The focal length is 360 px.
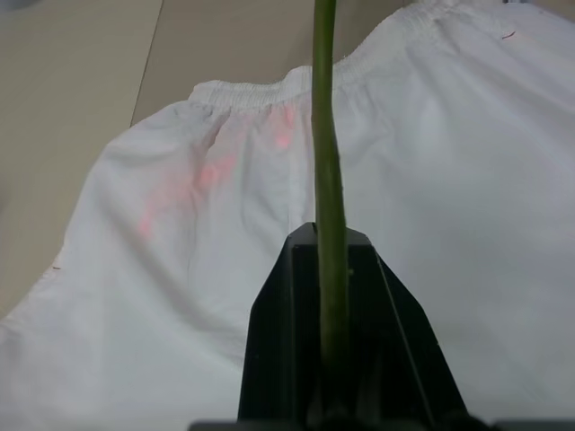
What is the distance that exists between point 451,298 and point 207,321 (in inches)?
5.23

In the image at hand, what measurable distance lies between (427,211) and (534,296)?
64 mm

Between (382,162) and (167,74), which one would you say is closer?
(382,162)

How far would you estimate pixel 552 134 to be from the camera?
18.5 cm

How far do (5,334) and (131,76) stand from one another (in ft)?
0.932

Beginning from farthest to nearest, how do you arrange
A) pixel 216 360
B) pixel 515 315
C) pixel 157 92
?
pixel 157 92 → pixel 216 360 → pixel 515 315

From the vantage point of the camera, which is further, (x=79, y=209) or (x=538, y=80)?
(x=79, y=209)

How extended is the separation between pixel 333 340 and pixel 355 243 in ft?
0.067

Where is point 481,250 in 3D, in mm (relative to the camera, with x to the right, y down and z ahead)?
(98, 17, 175)

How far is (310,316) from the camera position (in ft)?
0.205

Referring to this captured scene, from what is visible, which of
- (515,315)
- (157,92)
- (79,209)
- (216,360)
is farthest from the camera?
(157,92)

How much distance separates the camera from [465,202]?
0.617 ft

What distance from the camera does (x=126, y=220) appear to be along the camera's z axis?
249mm

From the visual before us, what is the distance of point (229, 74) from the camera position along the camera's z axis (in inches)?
12.86

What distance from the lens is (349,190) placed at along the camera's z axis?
8.36 inches

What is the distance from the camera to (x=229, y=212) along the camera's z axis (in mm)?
230

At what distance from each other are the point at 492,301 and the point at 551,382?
0.038 metres

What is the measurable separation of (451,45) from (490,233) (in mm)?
127

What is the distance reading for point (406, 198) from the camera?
199 millimetres

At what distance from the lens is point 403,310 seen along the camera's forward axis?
0.209ft

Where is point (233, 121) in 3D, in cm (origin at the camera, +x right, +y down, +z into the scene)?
(-4.2, -7.4, 27.2)

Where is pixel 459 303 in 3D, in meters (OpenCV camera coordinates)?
(0.084, 0.042, 0.169)

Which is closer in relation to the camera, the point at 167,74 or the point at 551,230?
the point at 551,230
